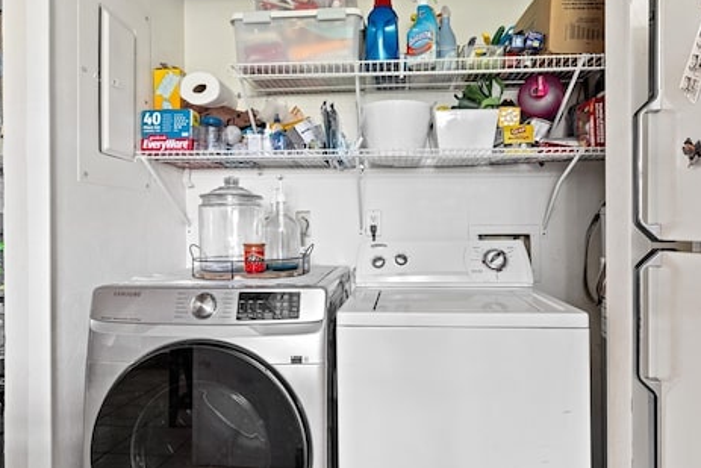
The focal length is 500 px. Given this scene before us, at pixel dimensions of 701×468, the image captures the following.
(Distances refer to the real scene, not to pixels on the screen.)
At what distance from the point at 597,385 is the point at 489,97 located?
1192 mm

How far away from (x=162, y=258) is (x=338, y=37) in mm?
1068

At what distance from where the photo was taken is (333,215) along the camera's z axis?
209 centimetres

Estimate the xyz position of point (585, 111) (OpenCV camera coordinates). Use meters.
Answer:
(0.80, -0.42, 1.68)

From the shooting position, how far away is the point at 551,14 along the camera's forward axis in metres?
1.57

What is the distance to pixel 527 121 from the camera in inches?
69.9

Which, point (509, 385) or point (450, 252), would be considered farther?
point (450, 252)

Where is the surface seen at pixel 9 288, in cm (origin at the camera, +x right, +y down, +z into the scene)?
(-90, 14, 135)

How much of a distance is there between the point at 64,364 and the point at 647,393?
1548 mm

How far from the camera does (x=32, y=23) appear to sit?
1.32 meters

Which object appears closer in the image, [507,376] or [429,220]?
[507,376]

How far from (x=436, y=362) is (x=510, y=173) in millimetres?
977

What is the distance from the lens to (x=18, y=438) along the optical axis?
4.54 ft

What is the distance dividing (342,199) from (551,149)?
32.9 inches

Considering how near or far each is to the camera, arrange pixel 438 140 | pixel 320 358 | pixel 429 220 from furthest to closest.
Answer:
pixel 429 220 → pixel 438 140 → pixel 320 358

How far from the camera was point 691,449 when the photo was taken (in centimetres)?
106

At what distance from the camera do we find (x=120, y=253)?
1.70 metres

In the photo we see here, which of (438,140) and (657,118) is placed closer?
(657,118)

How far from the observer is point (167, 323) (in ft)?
4.66

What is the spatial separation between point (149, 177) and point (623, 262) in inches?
62.9

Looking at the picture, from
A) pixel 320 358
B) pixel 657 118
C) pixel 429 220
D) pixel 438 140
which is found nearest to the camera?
pixel 657 118

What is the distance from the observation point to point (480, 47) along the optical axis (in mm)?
1704

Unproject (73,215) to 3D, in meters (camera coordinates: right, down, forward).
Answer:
(-0.80, -0.05, 1.46)
